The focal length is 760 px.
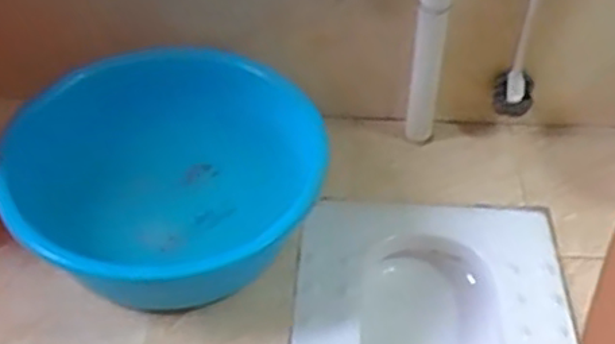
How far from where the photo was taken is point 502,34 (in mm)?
1380

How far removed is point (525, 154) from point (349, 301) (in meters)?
0.452

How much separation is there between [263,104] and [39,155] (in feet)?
1.261

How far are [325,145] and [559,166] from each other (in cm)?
42.4

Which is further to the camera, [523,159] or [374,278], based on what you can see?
[523,159]

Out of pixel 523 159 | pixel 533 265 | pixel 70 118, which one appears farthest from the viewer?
pixel 523 159

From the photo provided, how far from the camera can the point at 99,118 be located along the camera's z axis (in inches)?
45.19

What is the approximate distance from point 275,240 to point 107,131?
0.307m

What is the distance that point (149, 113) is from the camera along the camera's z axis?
1192 millimetres

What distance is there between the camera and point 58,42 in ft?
4.312

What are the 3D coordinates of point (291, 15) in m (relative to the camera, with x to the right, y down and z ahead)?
(-0.025, -0.253, 1.234)

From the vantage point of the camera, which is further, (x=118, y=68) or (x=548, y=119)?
(x=548, y=119)

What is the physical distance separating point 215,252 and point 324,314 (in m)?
0.197

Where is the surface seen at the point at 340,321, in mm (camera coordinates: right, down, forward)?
(51, 230, 1169)

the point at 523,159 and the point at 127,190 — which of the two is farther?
the point at 523,159

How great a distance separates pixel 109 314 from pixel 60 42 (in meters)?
0.497

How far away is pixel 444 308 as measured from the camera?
1.217m

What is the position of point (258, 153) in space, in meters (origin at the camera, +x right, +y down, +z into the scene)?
(-0.081, -0.031, 1.260)

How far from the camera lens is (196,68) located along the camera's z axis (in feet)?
4.071

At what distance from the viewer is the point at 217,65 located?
4.160ft

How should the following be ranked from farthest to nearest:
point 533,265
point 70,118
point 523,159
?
point 523,159, point 533,265, point 70,118

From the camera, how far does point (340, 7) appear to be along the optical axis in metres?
1.242

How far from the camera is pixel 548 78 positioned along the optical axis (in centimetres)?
133.4
